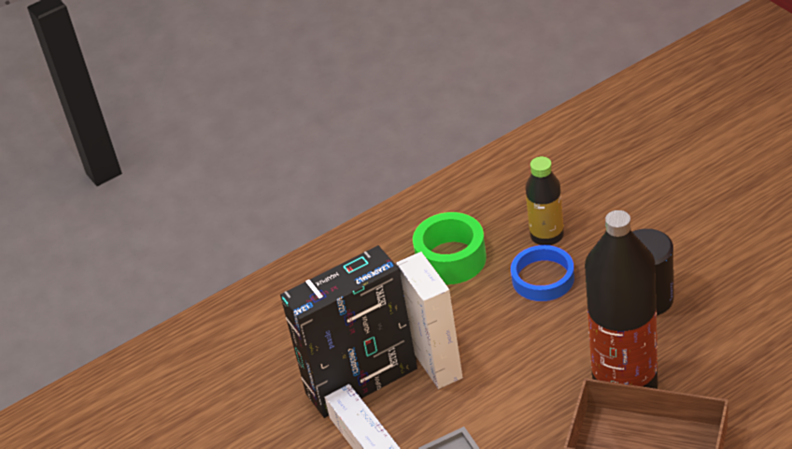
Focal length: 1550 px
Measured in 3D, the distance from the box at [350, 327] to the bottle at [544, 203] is 0.4m.
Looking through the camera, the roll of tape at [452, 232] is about 2.3m away.
